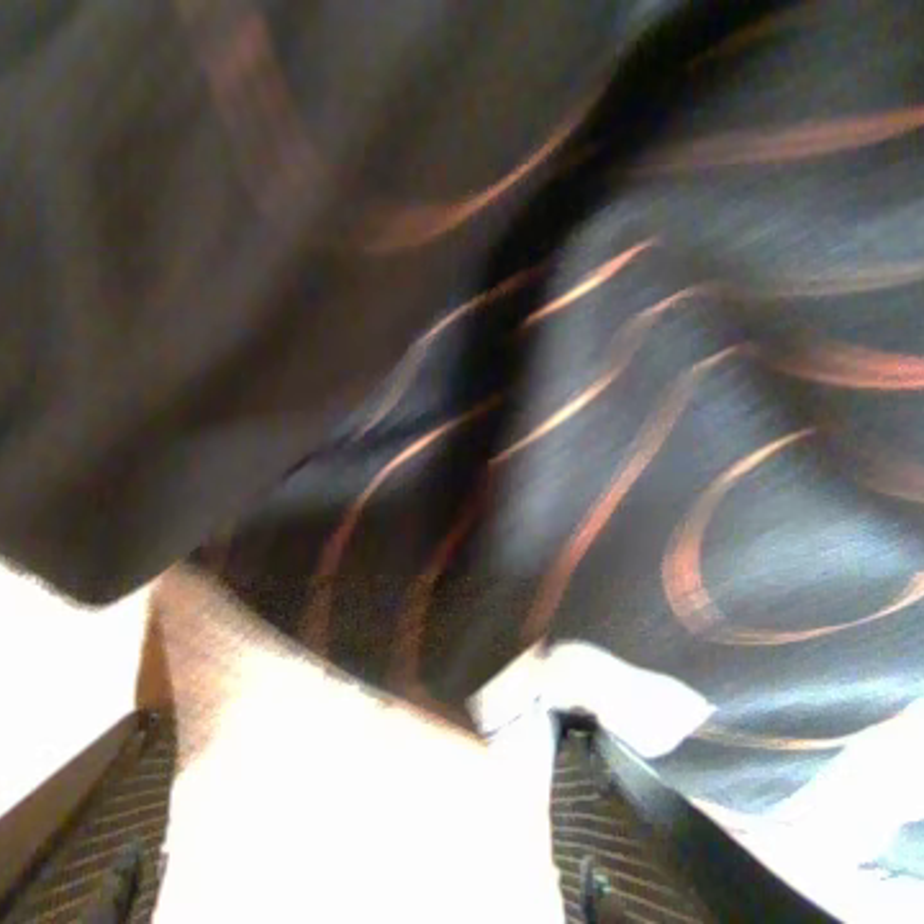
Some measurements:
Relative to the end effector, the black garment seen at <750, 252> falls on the right.
